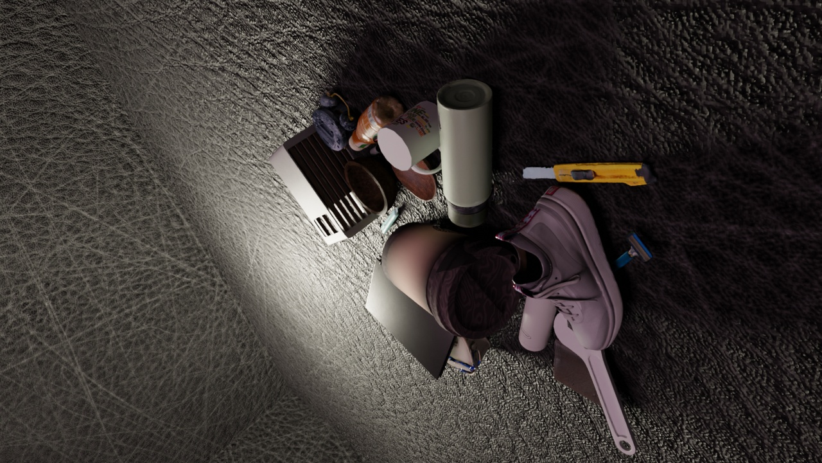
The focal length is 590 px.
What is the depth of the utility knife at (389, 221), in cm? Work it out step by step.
Edges: (397, 207), (382, 233)
Actual size parallel to the image plane ≈ 6.3 cm
Size in the image = √((397 - 382)² + (233 - 207)²) = 30 px
Distance from the camera = focal length × actual size / size in the image = 590 × 6.3 / 30 = 123.9 cm
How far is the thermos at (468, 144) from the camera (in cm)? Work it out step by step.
Edges: (464, 79), (464, 227)
Actual size parallel to the image plane ≈ 22.0 cm
Size in the image = 227 - 79 = 148 px
Distance from the camera = focal length × actual size / size in the image = 590 × 22.0 / 148 = 87.7 cm
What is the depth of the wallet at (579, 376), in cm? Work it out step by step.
Edges: (556, 340), (599, 404)
Actual size parallel to the image plane ≈ 13.6 cm
Size in the image = √((599 - 556)² + (404 - 340)²) = 77 px
Distance from the camera = focal length × actual size / size in the image = 590 × 13.6 / 77 = 104.2 cm
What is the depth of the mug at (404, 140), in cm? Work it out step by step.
Edges: (381, 152), (438, 113)
Actual size parallel to the image plane ≈ 10.8 cm
Size in the image = √((438 - 381)² + (152 - 113)²) = 69 px
Distance from the camera = focal length × actual size / size in the image = 590 × 10.8 / 69 = 92.3 cm
